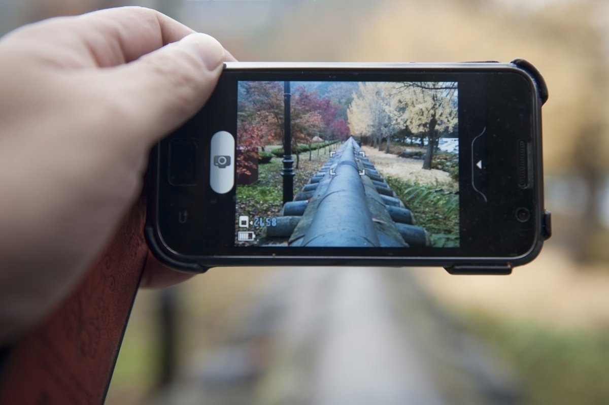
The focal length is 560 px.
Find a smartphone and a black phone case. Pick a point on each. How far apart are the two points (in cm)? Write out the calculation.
Smartphone: pixel (356, 169), depth ≈ 18.0 cm
Black phone case: pixel (442, 262), depth ≈ 17.8 cm
Difference in the image plane ≈ 4.1 cm
Depth difference = 18.0 - 17.8 = 0.2 cm
Total distance = sqrt(difference in the image plane^2 + depth difference^2) = sqrt(4.1^2 + 0.2^2) = 4.1 cm
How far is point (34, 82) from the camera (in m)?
0.128
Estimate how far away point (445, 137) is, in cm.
18.1
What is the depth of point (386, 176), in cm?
18.1
